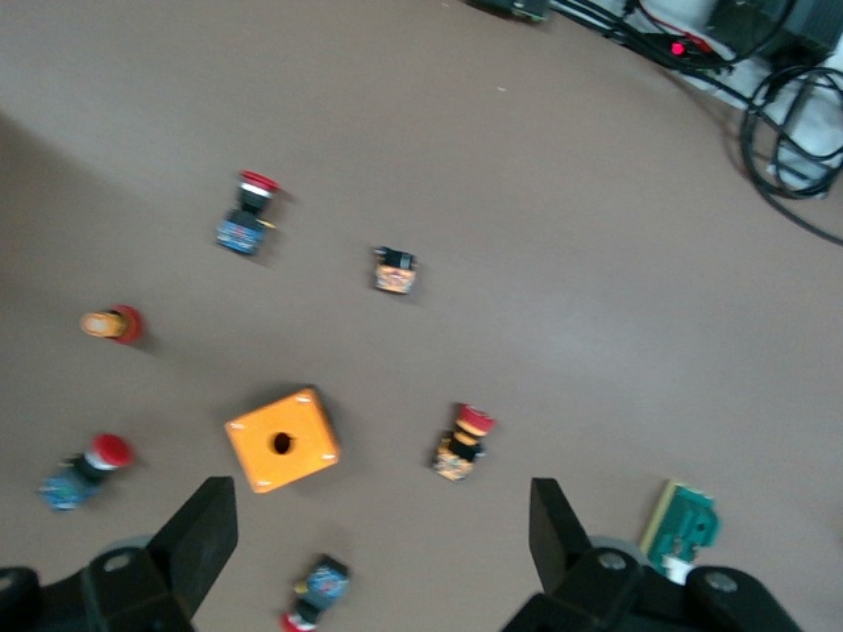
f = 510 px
**Question:** How wide is the orange box at (285, 441), for grasping purposes in inches? Digits only.
**Answer:** 3.4

**Question:** How far from the camera would you say the orange box at (285, 441) is in inches? Digits only.
**Answer:** 18.9

